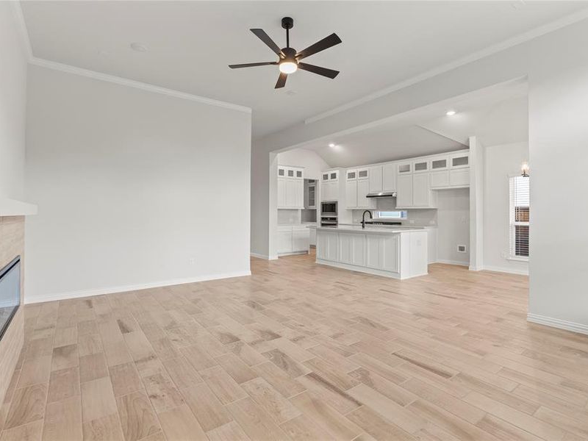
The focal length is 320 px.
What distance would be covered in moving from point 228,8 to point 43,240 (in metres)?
3.63

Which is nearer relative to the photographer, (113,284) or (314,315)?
(314,315)

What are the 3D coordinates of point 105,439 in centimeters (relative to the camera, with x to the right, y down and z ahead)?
(-97, 113, 166)

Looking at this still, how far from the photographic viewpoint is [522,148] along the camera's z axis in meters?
6.31

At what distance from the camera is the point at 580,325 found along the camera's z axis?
313cm

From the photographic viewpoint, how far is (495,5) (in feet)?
9.93

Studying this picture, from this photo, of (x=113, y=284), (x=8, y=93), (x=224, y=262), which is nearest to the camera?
(x=8, y=93)

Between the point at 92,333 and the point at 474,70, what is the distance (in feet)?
16.8

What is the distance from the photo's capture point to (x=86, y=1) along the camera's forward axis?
117 inches

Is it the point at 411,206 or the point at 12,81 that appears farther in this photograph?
the point at 411,206

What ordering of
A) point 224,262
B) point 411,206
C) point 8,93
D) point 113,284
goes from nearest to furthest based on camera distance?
point 8,93
point 113,284
point 224,262
point 411,206

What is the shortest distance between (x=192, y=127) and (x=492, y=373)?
5.11 metres

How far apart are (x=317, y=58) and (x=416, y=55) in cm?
120

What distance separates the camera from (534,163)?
11.3 feet

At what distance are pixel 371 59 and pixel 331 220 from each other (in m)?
6.13

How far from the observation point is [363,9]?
122 inches

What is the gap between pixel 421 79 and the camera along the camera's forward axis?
4483 millimetres

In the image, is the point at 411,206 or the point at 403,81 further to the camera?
the point at 411,206

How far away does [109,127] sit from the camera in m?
4.63

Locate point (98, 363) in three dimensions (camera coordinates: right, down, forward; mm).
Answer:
(-1517, 1112, 2498)

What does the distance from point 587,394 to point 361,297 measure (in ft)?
8.36

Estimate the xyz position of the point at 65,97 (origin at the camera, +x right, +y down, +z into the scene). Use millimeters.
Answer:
(-3072, -1651, 4313)

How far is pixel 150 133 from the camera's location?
16.3 feet
